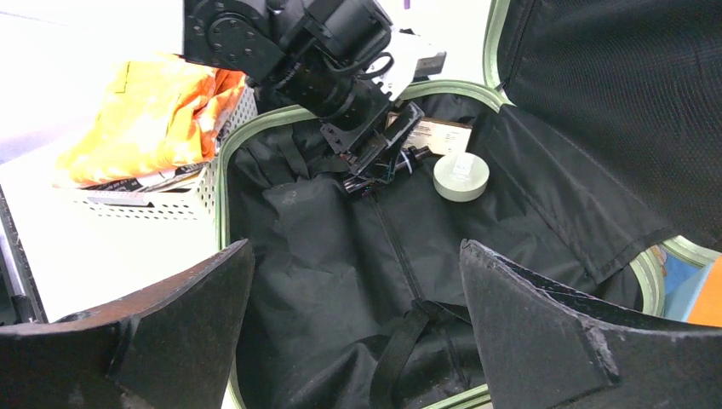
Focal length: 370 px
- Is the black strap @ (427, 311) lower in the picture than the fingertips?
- Yes.
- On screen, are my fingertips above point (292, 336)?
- Yes.
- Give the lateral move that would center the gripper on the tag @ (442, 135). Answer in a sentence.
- The sideways correction needed to align the end effector with the tag @ (442, 135) is 5.0 inches right.
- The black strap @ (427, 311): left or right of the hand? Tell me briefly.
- The black strap @ (427, 311) lies to the gripper's right.
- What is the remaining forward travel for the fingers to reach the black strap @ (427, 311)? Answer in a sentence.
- Looking down the gripper's axis, the fingertips are behind the black strap @ (427, 311) by 3.4 inches.
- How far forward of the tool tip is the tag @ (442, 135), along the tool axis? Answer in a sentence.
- The forward offset of the tag @ (442, 135) from the gripper's fingertips along the gripper's pointing direction is 13.8 inches.
